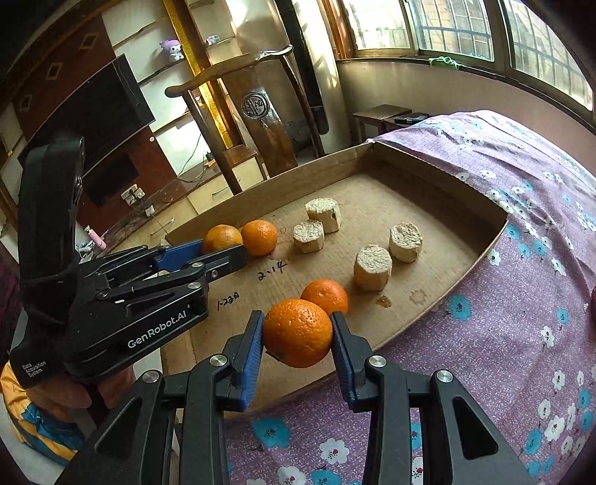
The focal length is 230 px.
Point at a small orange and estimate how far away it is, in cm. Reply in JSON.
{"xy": [297, 327], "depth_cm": 9.6}
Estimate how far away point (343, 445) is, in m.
0.108
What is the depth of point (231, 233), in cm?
16.8
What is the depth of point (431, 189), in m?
0.218
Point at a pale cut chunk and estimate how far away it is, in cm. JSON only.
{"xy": [373, 263], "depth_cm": 15.0}
